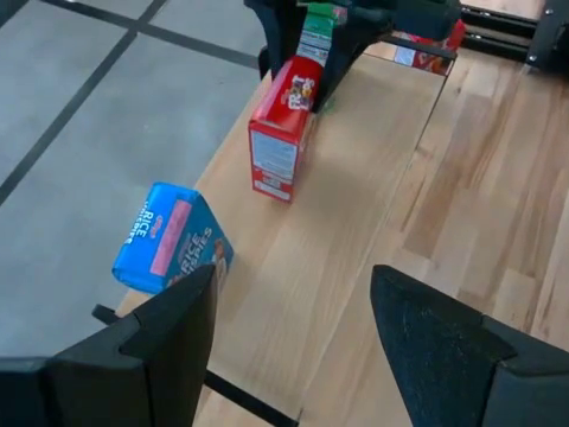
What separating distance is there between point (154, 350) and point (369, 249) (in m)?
0.328

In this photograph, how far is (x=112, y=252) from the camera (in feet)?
4.746

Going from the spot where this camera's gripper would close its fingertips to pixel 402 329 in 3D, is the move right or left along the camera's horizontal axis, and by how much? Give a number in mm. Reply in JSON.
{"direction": "right", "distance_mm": 22}

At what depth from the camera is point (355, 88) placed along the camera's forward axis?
45.0cm

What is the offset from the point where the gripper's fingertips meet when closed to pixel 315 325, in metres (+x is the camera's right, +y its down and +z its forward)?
(0.023, 0.081, 0.236)

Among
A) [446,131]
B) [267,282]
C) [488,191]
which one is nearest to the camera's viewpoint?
[267,282]

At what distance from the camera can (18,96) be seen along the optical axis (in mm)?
1803

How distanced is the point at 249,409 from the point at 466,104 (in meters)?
0.544

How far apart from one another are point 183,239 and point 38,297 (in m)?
1.447

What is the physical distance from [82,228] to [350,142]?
1396mm

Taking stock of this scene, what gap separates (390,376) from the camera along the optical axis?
45.8cm

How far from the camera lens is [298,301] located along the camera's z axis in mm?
355

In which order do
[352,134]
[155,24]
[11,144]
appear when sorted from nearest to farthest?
[352,134] < [11,144] < [155,24]

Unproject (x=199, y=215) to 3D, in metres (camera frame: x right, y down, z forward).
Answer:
(-0.063, 0.001, 0.280)

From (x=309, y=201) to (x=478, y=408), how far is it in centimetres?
33.5

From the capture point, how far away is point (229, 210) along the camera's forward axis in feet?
1.300

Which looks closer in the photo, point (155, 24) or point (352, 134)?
point (352, 134)

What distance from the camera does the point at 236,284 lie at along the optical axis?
365 mm

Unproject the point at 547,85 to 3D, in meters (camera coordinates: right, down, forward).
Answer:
(0.405, -0.197, 0.612)

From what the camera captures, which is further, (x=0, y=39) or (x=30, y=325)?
(x=0, y=39)

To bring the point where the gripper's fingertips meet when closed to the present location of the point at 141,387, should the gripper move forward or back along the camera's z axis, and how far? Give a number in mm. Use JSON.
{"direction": "back", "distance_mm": 55}

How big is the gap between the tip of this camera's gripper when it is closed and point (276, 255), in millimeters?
265

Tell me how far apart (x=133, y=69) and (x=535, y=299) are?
1.881m

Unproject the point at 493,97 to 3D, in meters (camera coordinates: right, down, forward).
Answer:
(0.323, -0.179, 0.611)

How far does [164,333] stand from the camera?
2.53 inches

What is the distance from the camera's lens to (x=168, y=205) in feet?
0.859

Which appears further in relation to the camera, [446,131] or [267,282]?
[446,131]
